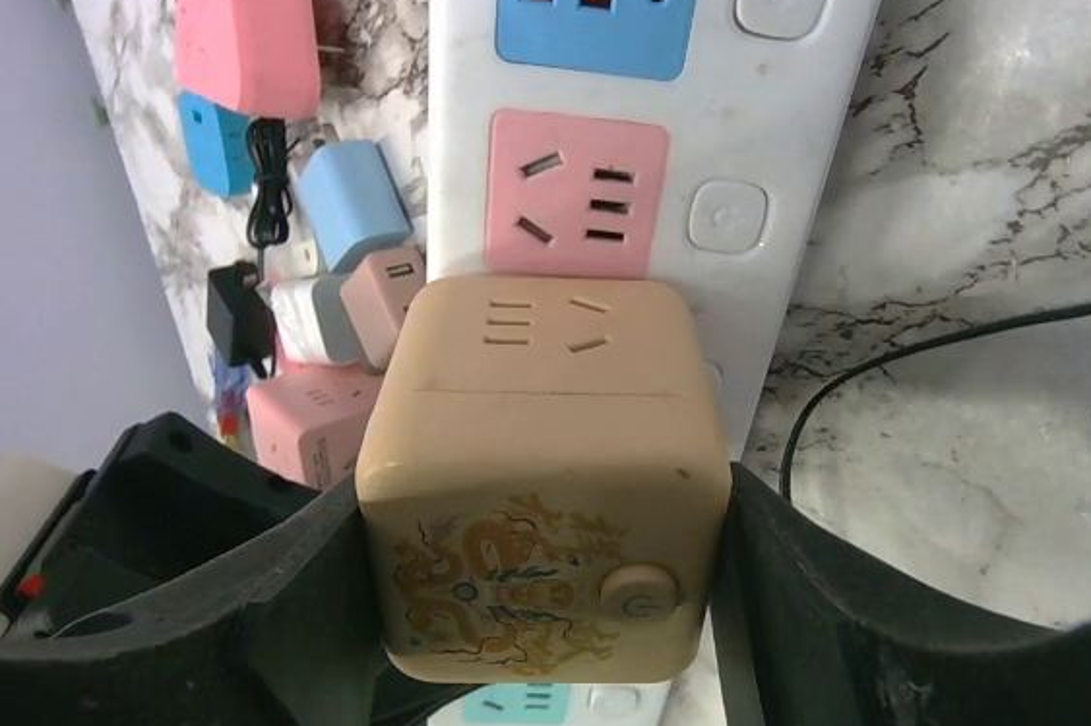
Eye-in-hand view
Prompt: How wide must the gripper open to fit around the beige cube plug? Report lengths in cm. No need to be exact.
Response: ~5 cm

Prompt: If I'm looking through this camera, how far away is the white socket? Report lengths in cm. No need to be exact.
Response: ~14 cm

